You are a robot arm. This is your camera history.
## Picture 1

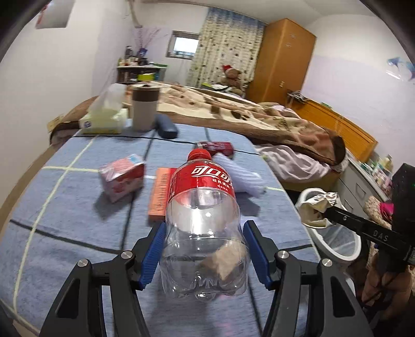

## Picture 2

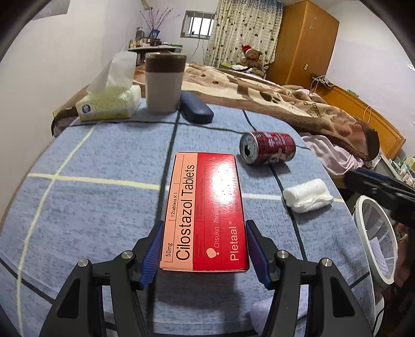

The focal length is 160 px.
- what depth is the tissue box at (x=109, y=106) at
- Approx. 25.1 cm.
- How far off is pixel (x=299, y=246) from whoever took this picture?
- Approx. 15.4 cm.
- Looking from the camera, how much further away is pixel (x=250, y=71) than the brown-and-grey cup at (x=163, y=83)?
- Approx. 162.4 cm.
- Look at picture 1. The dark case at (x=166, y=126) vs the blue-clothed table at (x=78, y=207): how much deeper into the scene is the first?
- Approx. 24.4 cm.
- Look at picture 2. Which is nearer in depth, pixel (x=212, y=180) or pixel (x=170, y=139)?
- Pixel (x=212, y=180).
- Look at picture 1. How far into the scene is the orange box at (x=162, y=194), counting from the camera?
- Approx. 24.1 cm.
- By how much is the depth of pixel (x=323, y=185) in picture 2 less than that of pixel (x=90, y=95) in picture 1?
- 109.1 cm.
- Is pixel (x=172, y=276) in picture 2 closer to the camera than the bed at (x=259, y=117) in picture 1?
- Yes.
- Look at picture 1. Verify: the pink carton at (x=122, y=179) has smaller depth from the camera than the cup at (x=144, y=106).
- Yes.
